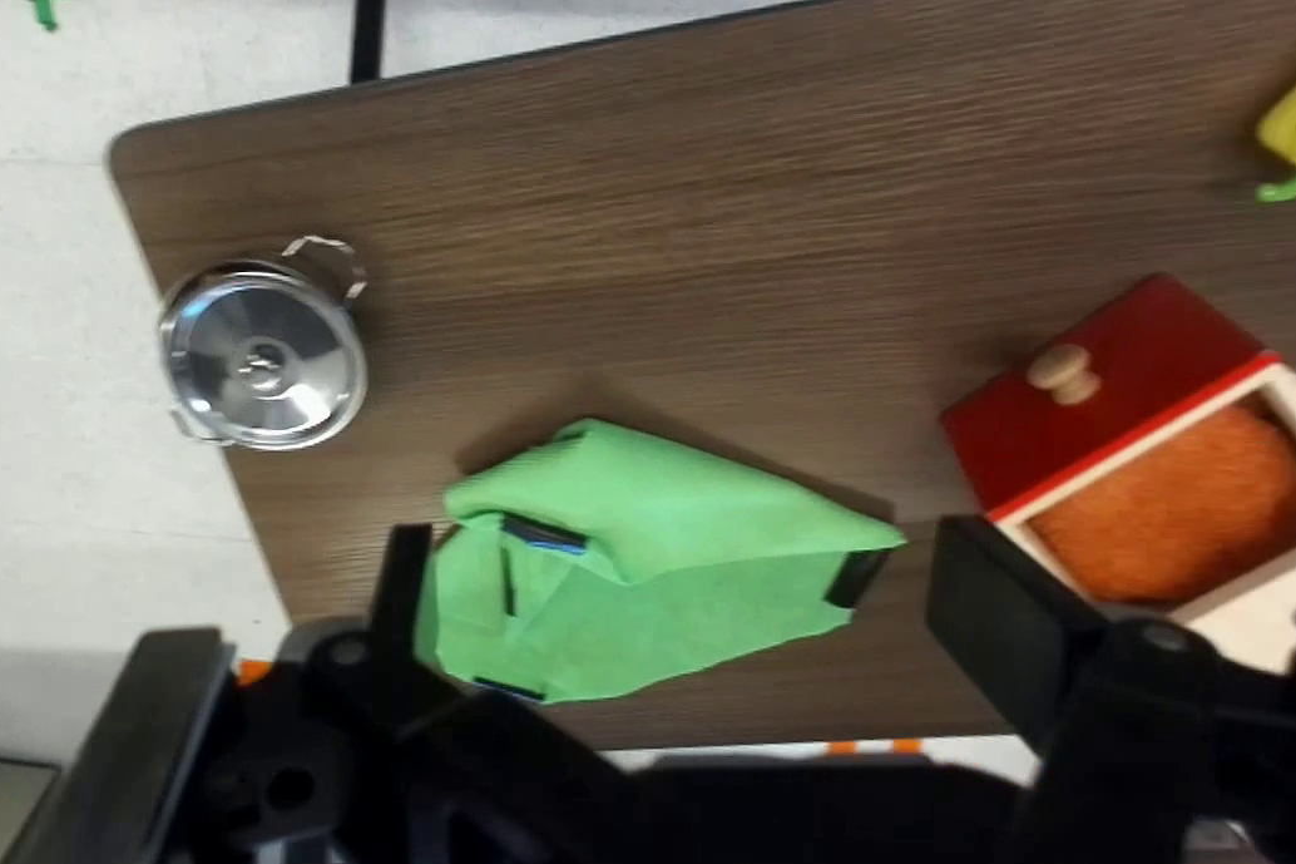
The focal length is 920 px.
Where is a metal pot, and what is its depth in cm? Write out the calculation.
Pixel: (262, 349)
Endpoints: (162, 342), (360, 342)
Size in pixels = 360 - 162 = 198 px
Actual size ≈ 10.1 cm
Depth = focal length · actual size / size in pixels = 920 · 10.1 / 198 = 46.9 cm
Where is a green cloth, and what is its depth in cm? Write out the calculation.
Pixel: (691, 587)
Endpoints: (456, 531), (836, 627)
Size in pixels = √((836 - 456)² + (627 - 531)²) = 392 px
Actual size ≈ 23.9 cm
Depth = focal length · actual size / size in pixels = 920 · 23.9 / 392 = 56.1 cm
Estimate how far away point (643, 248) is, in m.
0.451
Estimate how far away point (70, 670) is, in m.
1.769
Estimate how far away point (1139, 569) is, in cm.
44.4
